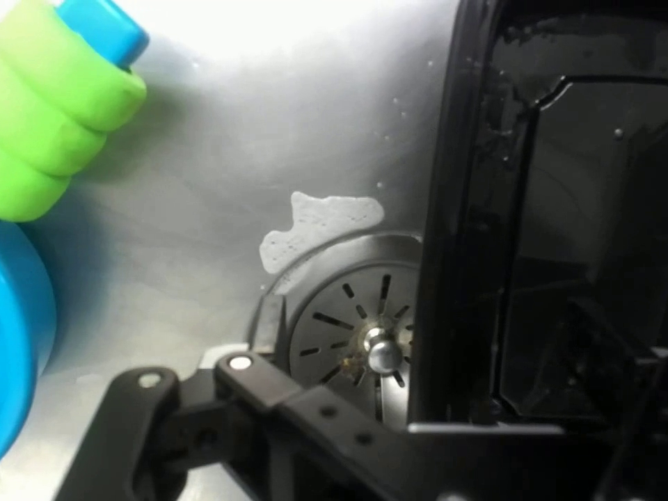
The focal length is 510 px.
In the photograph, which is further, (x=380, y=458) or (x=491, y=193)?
(x=491, y=193)

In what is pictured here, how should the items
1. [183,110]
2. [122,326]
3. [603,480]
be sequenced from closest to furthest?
[603,480] → [183,110] → [122,326]

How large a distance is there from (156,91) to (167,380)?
10.7 centimetres

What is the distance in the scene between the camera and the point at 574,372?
15.5cm

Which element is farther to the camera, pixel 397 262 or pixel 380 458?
pixel 397 262

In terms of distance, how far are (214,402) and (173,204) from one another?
0.303 ft

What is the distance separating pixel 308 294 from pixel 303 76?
79 millimetres

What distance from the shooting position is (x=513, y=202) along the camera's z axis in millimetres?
186

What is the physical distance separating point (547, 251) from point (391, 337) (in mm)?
68

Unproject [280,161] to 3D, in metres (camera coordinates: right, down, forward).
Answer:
(-0.019, -0.031, 0.180)

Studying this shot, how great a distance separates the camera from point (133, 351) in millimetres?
197

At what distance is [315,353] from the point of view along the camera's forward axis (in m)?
0.202

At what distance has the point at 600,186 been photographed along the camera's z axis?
18.6 centimetres

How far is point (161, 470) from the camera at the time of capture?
0.297 ft

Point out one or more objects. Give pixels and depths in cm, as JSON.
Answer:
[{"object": "dish", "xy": [611, 174], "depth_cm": 18.5}, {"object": "green ribbed handle", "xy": [27, 114], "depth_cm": 12.2}]

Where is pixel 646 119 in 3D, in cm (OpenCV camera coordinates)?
(10.9, -4.6, 17.9)

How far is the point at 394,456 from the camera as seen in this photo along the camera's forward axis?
0.257ft

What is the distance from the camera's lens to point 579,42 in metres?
0.170
